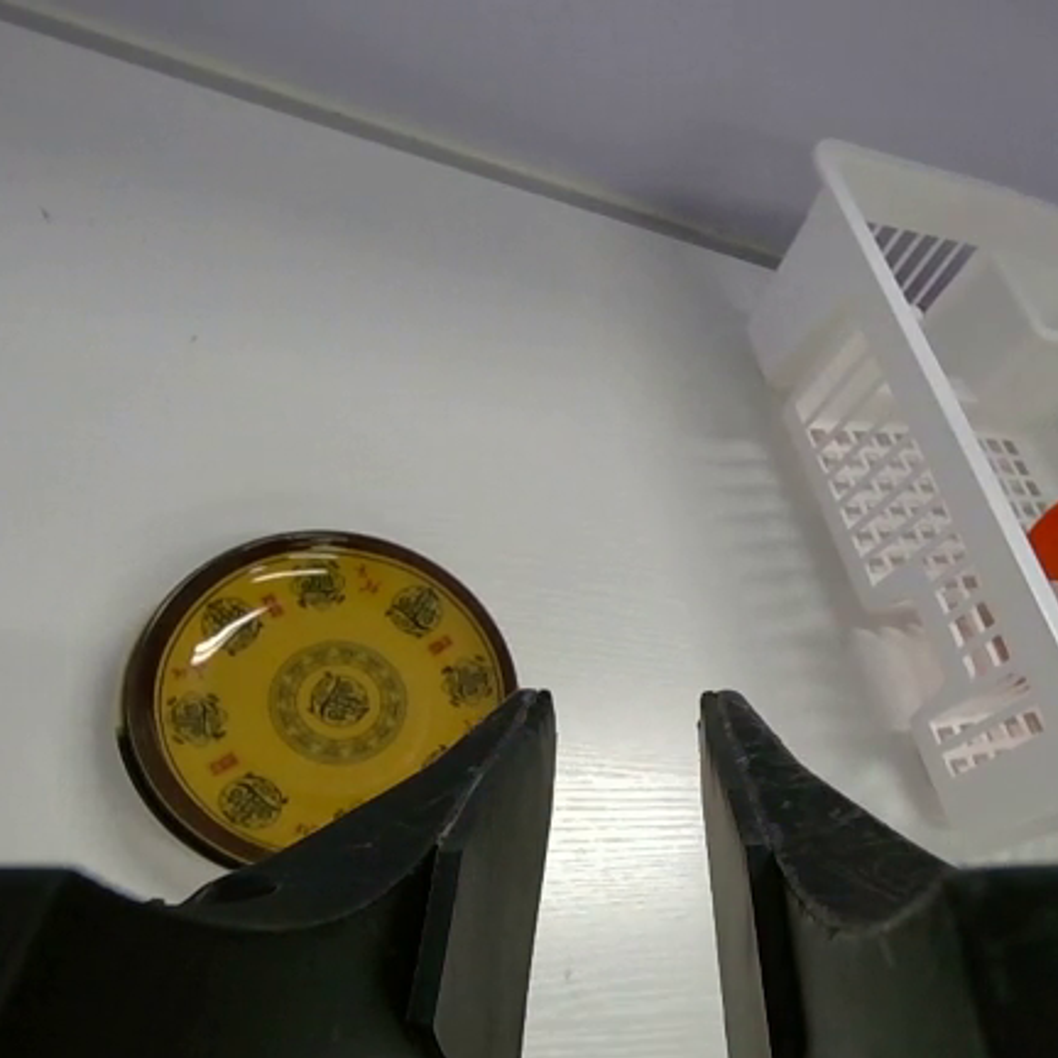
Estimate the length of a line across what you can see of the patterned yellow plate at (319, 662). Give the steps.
True size ~ 14.7 cm
Edge pixels: (131, 770), (459, 584)
Size in pixels = sqrt((459 - 131)**2 + (770 - 584)**2) = 377 px
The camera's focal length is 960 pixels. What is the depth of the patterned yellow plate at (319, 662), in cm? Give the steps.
Distance from the camera = focal length * true size / size in pixels = 960 * 14.7 / 377 = 37.4 cm
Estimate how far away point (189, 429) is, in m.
0.441
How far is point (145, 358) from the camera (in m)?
0.448
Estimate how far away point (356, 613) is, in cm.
40.9
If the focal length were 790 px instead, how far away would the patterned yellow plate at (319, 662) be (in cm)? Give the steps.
Distance from the camera = focal length * true size / size in pixels = 790 * 14.7 / 377 = 30.8 cm
